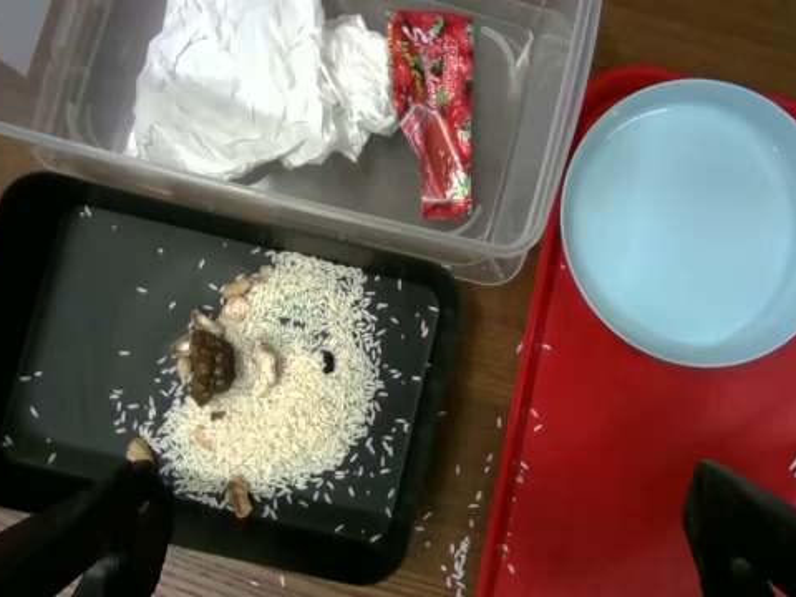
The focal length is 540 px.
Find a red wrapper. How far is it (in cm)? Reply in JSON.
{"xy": [430, 35], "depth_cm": 34.0}
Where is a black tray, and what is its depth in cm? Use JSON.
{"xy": [60, 312], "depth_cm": 33.4}
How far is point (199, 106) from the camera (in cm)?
33.0
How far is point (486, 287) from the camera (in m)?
0.35
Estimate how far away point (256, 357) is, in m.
0.33
